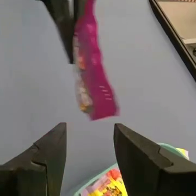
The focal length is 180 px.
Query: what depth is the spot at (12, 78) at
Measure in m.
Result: Around 0.318 meters.
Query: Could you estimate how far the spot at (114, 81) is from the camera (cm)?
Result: About 40.9 centimeters.
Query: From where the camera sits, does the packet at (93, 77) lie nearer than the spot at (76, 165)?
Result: Yep.
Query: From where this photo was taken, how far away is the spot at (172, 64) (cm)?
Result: That's 50.6 centimeters.
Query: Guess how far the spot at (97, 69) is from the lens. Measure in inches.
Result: Its depth is about 5.0 inches.
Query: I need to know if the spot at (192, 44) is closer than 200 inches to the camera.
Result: Yep.
